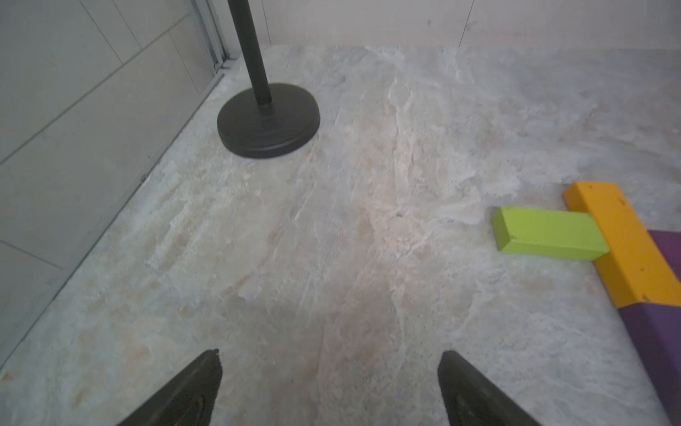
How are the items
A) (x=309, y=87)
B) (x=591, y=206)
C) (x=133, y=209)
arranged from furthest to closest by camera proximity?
(x=309, y=87)
(x=133, y=209)
(x=591, y=206)

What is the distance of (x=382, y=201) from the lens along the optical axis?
197 mm

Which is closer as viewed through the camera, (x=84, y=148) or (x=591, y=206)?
(x=591, y=206)

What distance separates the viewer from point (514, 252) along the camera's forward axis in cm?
16.5

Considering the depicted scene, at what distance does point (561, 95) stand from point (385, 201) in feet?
0.777

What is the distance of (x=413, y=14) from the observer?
0.334 meters

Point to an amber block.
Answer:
[623,243]

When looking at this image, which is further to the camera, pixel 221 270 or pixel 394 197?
pixel 394 197

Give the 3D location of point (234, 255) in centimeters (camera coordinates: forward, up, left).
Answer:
(18.0, -2.2, 7.3)

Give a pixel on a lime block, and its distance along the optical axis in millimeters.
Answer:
[545, 234], 158 millimeters

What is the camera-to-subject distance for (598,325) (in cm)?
13.9

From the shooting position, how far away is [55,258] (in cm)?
20.2

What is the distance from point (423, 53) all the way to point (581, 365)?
13.78 inches

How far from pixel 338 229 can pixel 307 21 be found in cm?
33.8

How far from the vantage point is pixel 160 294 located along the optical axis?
0.168 m

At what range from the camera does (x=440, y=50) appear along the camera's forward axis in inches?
12.79

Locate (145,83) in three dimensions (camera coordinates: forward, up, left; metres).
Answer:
(0.285, 0.158, 0.222)

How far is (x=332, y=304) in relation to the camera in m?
0.155

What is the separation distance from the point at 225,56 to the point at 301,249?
0.357 meters
